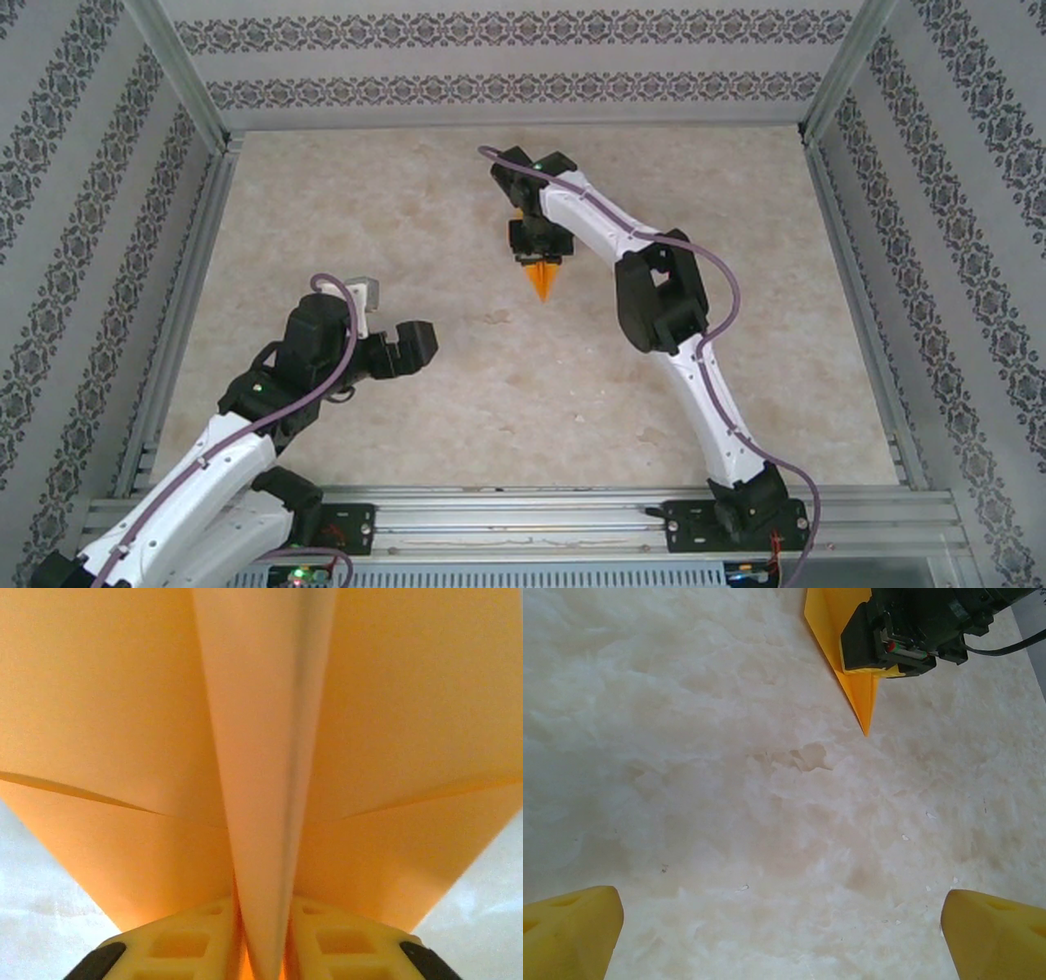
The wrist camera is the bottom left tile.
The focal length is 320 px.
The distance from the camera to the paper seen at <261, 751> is 6.6 cm.
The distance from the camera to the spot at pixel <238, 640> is 6.1 cm.
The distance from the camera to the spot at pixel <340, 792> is 7.9 cm.
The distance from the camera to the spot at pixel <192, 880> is 8.6 cm.
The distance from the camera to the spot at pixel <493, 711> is 7.5 cm.
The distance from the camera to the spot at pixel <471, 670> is 7.2 cm.
